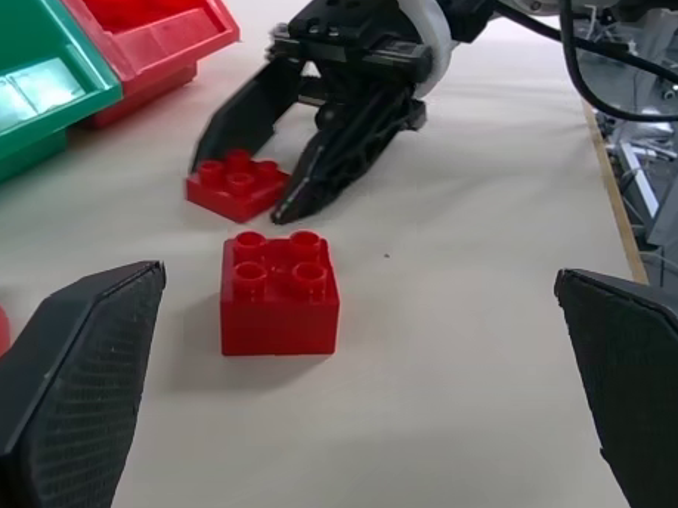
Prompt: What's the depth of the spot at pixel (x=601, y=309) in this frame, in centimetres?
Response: 8.9

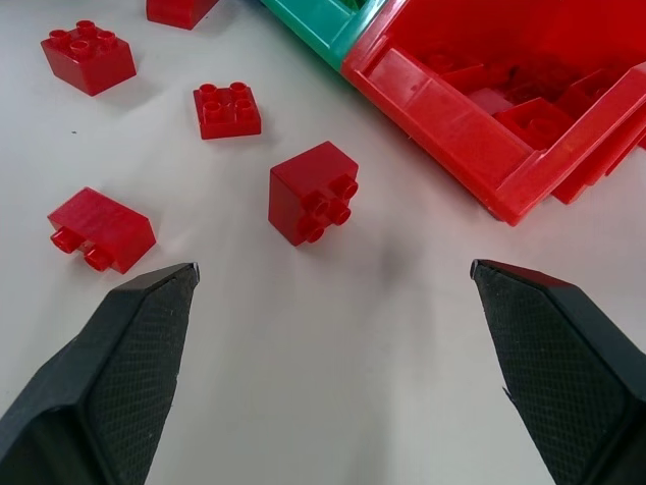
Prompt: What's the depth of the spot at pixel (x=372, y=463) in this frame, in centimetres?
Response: 13.1

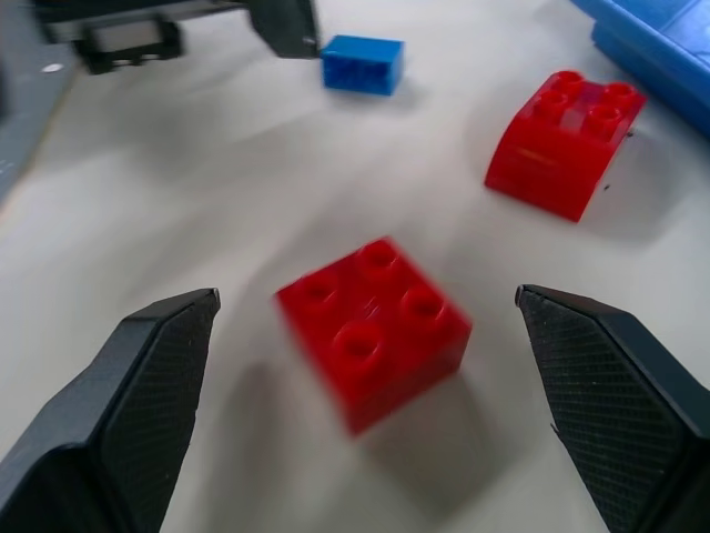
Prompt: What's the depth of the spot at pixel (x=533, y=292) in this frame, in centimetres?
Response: 9.9

